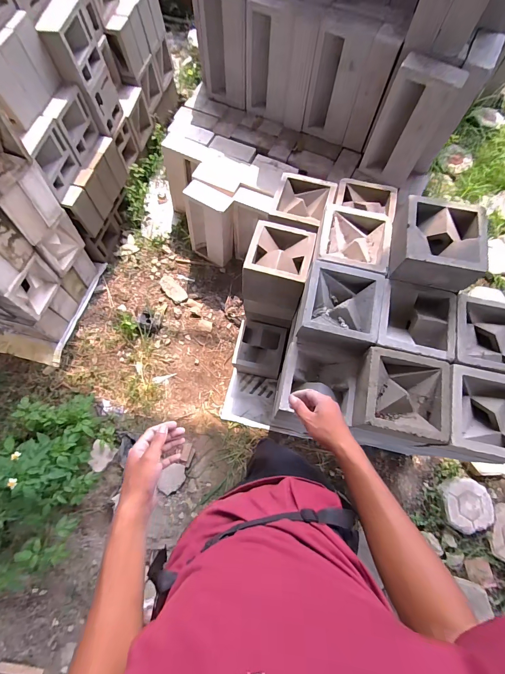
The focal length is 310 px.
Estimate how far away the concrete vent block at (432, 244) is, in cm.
82.1
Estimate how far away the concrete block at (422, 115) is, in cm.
112.9
